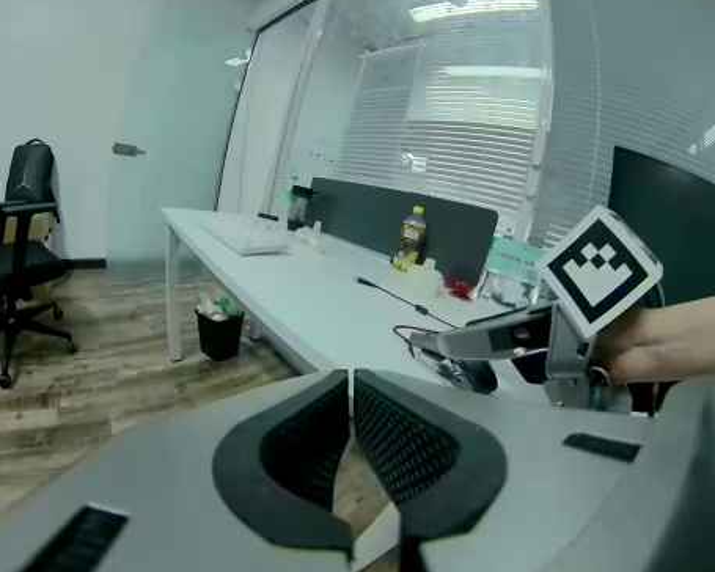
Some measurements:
How far is it from point x=505, y=362 over to point x=550, y=153 in meters? No need to be exact.
Answer:
About 0.63 m.
What's the distance to point x=550, y=153 from the camera position in meters? No need to be exact.
Answer:
About 0.52 m.
Determine whether point x=505, y=362 is located at a distance greater than 0.2 m from the camera. (yes/no)
Answer:
Yes.
please estimate depth for point x=500, y=198
Use meters. No need to be exact.
Answer:
About 0.63 m.
checking depth order, point x=205, y=63 or point x=458, y=98 nearer the camera?
Answer:
Point x=458, y=98.
distance from camera to point x=396, y=234 in meters? No need to be exact.
Answer:
About 0.80 m.
What's the distance from my viewpoint to point x=157, y=73 in meters? No need to be exact.
Answer:
About 1.00 m.
